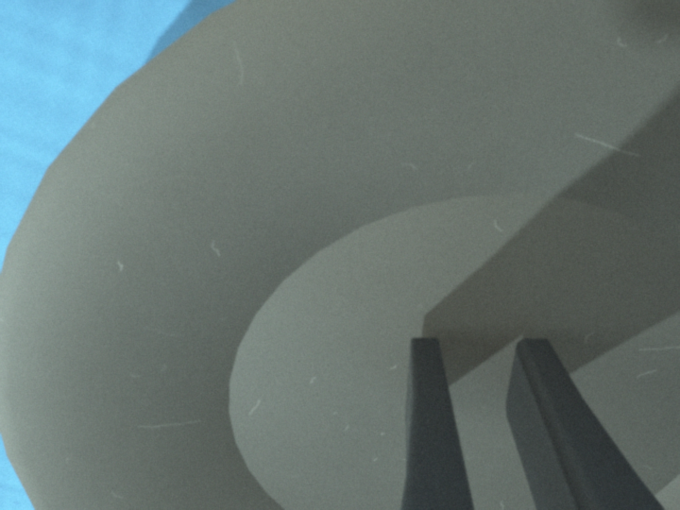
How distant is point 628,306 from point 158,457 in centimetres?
8.4

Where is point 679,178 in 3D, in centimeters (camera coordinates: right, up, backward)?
(4.5, 1.0, -7.6)

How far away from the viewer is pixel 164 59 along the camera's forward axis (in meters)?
0.06

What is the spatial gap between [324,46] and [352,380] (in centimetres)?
5.8

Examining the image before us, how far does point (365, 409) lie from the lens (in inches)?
4.05

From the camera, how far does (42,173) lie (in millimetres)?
84

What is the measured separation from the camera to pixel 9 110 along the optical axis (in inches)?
3.13

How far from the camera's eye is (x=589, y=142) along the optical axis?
7.2cm

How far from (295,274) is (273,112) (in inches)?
1.15

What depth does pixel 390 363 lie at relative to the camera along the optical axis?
0.10m

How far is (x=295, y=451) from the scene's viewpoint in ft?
0.36

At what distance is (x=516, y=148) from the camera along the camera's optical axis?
7.3cm

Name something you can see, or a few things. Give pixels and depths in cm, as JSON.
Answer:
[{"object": "plate", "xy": [342, 240], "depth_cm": 8.5}]

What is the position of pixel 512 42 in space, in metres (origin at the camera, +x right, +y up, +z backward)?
(0.019, 0.024, -0.063)
